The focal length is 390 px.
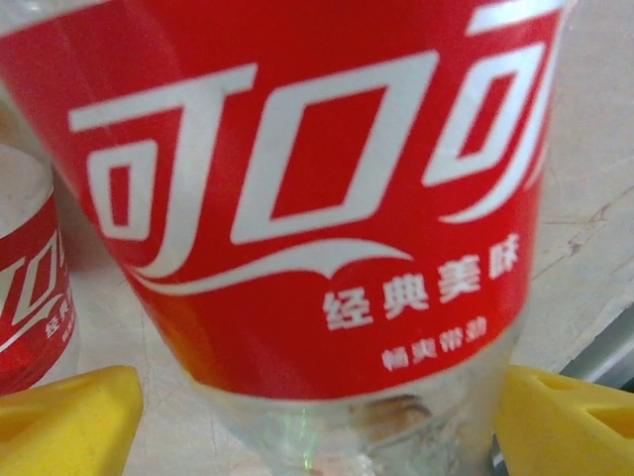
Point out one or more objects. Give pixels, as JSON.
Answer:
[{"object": "red-labelled bottle", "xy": [297, 198]}]

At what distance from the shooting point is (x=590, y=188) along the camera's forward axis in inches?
3.50

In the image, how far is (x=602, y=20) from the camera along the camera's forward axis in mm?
72

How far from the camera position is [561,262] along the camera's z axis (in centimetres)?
10.0

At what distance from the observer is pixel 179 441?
177 millimetres

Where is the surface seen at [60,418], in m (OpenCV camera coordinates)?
(-0.043, 0.031, 0.065)

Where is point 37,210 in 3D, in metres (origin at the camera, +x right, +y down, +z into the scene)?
(-0.063, -0.007, 0.088)

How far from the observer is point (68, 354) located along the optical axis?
112mm

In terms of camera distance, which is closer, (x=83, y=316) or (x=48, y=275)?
(x=48, y=275)

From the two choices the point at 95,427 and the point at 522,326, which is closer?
the point at 95,427

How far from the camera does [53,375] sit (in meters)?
0.106

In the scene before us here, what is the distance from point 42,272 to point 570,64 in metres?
0.124

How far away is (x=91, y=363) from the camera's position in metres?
0.154

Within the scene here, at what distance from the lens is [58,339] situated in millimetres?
104

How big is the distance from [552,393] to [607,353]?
6.0 cm

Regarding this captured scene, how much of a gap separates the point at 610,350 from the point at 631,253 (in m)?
0.036

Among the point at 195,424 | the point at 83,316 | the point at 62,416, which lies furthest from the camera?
the point at 195,424
